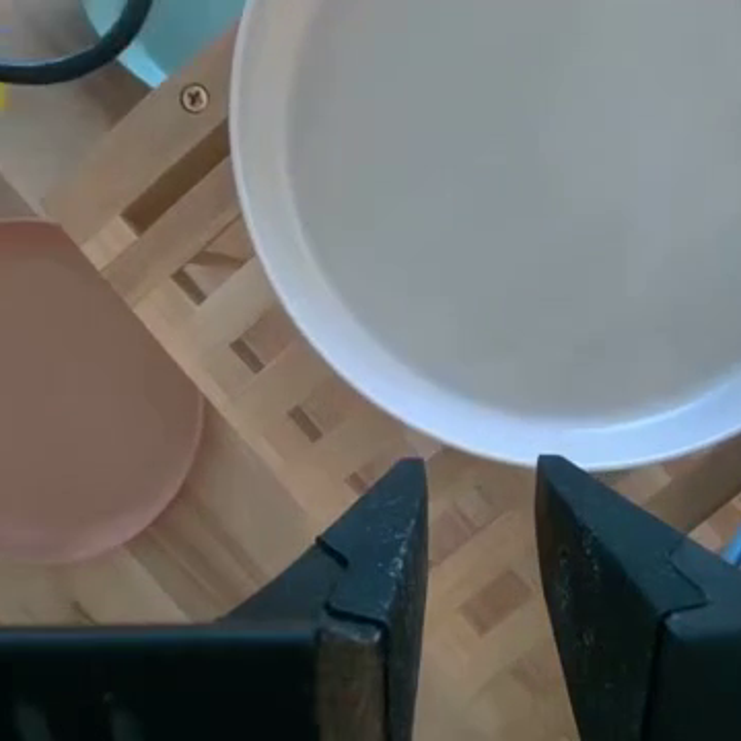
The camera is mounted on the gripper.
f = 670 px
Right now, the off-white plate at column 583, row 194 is 11.9 centimetres from the gripper tips.
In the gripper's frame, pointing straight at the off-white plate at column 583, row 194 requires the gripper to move up.
